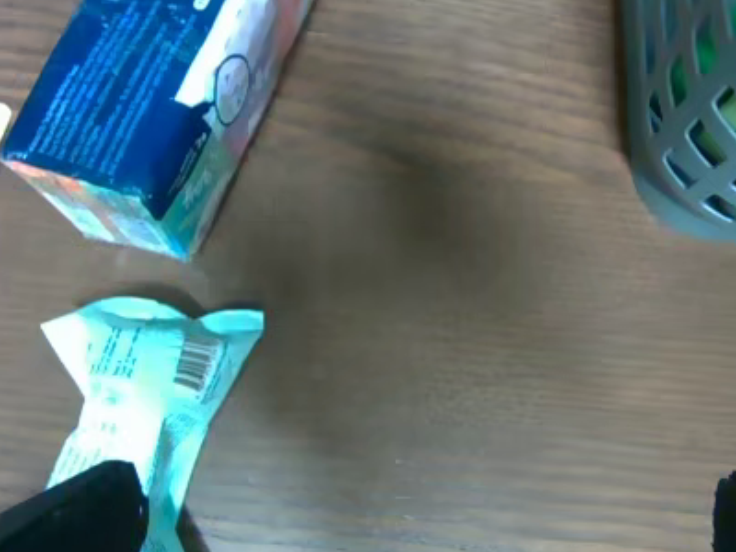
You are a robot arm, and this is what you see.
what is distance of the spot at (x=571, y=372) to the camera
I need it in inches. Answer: Approx. 11 inches
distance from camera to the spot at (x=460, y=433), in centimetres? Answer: Approx. 26 centimetres
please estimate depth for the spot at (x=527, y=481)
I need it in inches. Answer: Approx. 10 inches
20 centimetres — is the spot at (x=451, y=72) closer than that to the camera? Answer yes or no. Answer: No
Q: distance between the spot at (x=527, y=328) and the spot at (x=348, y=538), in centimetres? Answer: Approx. 12 centimetres
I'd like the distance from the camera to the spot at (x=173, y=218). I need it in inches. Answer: Approx. 9 inches
